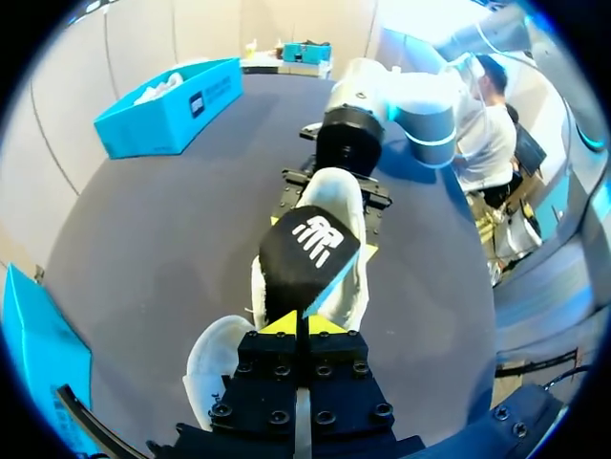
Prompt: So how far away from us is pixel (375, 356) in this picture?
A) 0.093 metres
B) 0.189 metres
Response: B)

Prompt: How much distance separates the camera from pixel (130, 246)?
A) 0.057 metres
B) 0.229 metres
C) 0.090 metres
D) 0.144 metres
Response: B)

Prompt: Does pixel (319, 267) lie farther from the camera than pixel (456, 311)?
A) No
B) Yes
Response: A)

